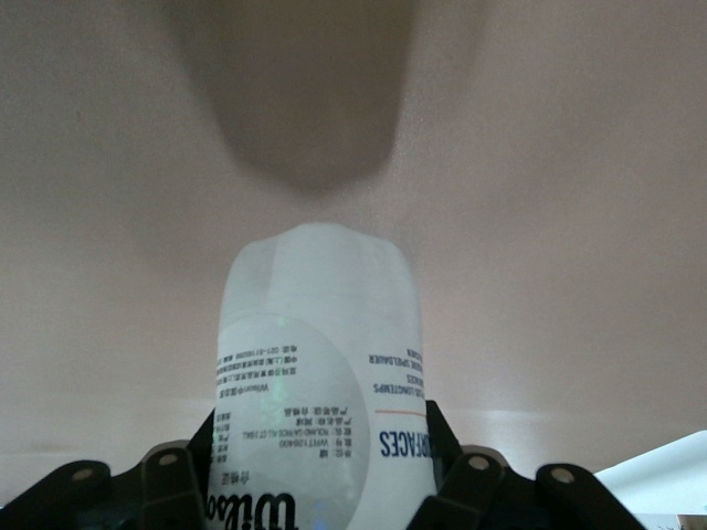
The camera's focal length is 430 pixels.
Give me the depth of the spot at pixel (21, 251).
It's about 9.3 inches away.
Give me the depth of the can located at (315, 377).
It's about 4.5 inches away.
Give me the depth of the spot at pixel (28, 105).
It's about 6.5 inches away.
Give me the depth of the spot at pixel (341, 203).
It's about 8.1 inches away.
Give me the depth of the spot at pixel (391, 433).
It's about 4.5 inches away.
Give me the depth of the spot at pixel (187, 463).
It's about 4.4 inches away.
